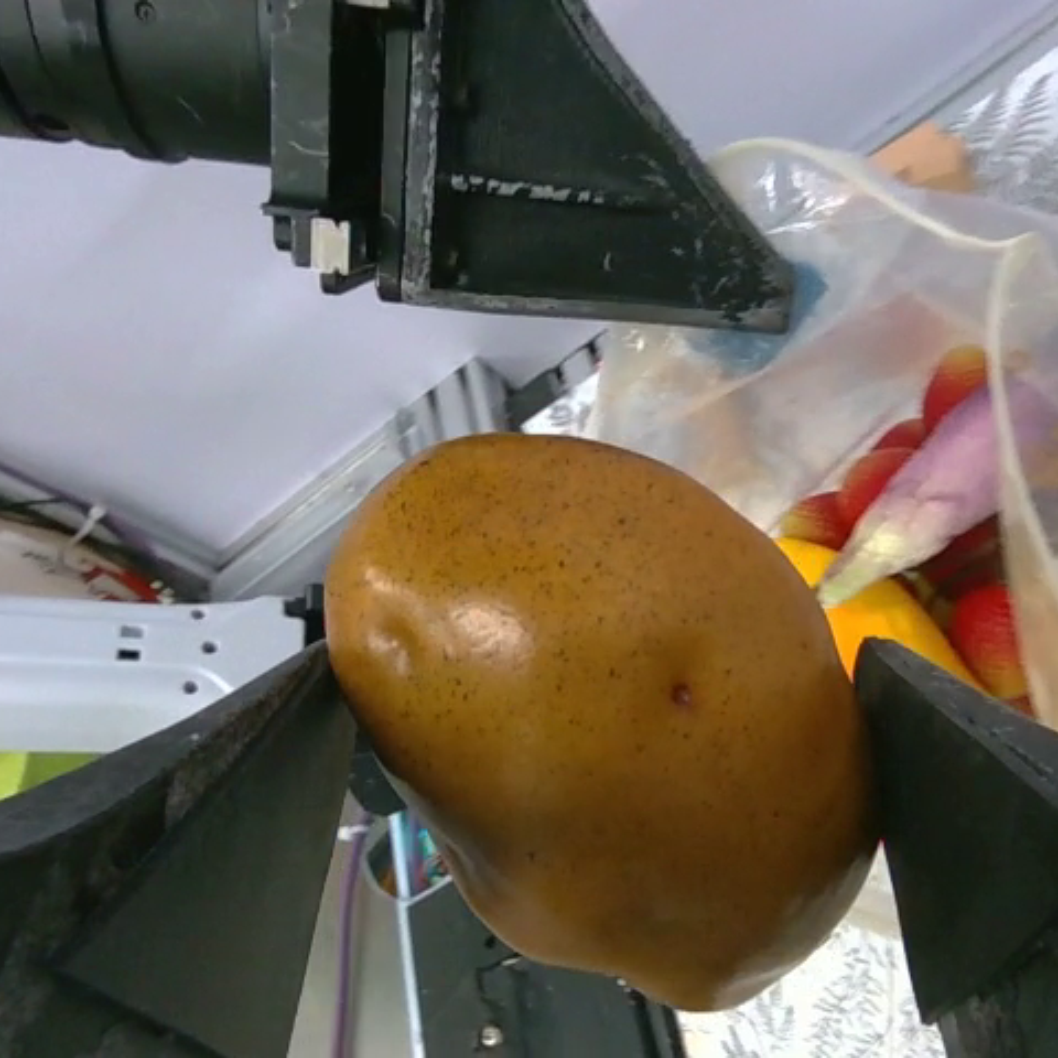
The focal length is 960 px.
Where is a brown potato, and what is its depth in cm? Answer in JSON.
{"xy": [609, 706], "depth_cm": 10.9}
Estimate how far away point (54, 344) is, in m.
0.609
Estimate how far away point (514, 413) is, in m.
0.673
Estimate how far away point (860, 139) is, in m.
0.615
